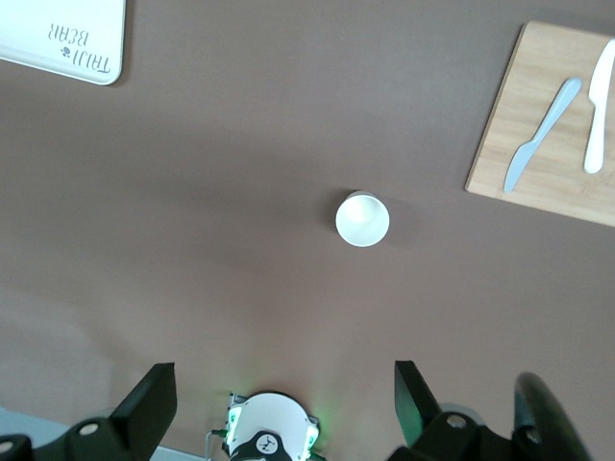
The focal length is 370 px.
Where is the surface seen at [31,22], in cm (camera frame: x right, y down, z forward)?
(-43.6, -32.8, 57.9)

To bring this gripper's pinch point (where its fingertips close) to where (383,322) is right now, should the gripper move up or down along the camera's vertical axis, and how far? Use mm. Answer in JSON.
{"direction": "down", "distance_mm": 103}

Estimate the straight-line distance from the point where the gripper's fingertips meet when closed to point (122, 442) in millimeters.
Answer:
72

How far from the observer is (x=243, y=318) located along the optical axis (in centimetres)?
70.2

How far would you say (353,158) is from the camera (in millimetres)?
589

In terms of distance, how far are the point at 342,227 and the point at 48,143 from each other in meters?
0.53

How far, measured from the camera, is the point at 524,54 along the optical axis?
0.51 meters

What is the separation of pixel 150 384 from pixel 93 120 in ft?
2.06

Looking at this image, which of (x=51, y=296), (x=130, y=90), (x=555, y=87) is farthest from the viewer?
(x=51, y=296)

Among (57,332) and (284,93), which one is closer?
(284,93)

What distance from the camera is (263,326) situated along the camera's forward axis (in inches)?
27.64

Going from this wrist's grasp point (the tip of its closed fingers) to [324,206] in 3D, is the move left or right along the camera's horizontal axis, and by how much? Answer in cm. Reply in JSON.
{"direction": "right", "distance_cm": 3.5}

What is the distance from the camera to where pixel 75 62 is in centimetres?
58.9

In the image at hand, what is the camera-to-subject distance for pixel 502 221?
0.59 meters

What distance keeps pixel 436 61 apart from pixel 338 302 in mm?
416

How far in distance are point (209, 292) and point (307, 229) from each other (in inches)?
8.85

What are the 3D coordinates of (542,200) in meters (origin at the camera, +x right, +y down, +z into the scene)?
(0.356, -0.049, 0.564)

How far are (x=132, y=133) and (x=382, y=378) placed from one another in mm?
629

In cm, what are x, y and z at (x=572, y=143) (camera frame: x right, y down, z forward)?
(38.1, -12.9, 53.4)

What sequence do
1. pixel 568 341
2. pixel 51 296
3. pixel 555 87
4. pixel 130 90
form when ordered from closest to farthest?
pixel 555 87, pixel 130 90, pixel 568 341, pixel 51 296

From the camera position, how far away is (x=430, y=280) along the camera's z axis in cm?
63.4

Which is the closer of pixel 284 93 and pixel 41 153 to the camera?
pixel 284 93

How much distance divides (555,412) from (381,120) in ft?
1.70

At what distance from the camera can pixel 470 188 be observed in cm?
57.1

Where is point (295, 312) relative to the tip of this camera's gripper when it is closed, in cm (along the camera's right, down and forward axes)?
(-1.5, 8.9, 52.1)

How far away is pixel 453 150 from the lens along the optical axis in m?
0.57

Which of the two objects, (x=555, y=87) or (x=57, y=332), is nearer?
(x=555, y=87)
